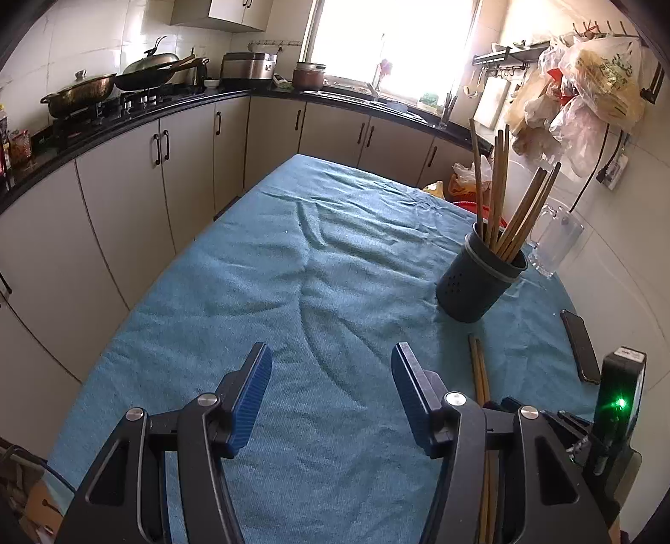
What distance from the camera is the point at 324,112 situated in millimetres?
1292

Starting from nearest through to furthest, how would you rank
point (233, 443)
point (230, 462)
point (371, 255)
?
point (233, 443), point (230, 462), point (371, 255)

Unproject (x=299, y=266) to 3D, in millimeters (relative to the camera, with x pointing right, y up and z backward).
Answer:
(-41, 7, -303)

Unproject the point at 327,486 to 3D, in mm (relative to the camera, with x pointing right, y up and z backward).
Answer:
(-5, -154, -142)

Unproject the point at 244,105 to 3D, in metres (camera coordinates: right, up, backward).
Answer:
(-0.529, 0.984, -1.257)

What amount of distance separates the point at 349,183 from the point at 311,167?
95 millimetres

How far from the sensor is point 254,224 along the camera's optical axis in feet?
1.125

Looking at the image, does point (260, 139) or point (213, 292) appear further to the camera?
point (260, 139)

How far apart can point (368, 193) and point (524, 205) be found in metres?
0.301

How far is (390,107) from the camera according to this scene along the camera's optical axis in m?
1.396

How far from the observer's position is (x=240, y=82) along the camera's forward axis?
1.207m

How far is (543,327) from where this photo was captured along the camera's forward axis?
12.96 inches

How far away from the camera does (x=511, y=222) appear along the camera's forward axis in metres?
0.273

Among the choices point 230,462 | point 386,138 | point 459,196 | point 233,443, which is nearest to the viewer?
point 233,443

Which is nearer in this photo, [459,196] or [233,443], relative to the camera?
[233,443]

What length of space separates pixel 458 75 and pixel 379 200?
172.7 cm

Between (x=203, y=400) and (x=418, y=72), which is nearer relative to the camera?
(x=203, y=400)

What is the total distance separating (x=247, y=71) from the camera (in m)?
1.146

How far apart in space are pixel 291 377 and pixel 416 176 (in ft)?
4.865

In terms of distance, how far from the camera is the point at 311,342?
234mm

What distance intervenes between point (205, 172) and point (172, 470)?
53.75 inches

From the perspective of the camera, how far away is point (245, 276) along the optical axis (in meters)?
0.272

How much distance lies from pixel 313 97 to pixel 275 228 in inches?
50.96
